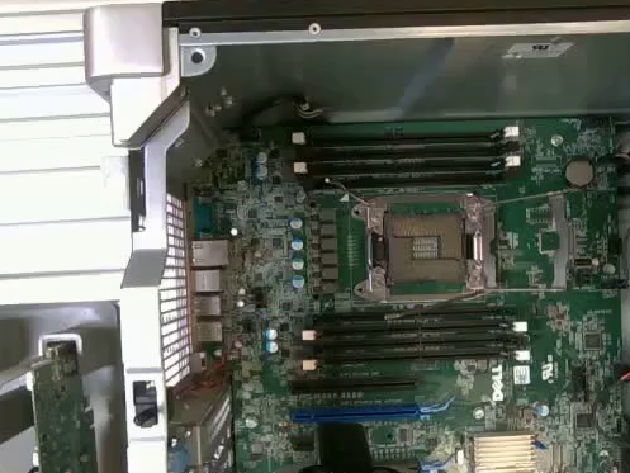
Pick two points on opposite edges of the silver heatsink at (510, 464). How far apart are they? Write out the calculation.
True size ≈ 4.6 cm
Edges: (473, 464), (536, 464)
Size in the image = 536 − 473 = 63 px
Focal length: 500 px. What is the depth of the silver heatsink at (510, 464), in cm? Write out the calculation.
Distance = focal length × true size / size in the image = 500 × 4.6 / 63 = 36.5 cm
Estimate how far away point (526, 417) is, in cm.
36.1
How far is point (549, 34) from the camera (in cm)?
22.0
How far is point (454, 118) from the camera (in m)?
0.357
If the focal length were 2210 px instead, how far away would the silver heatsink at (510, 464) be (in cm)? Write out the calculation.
Distance = focal length × true size / size in the image = 2210 × 4.6 / 63 = 161.4 cm
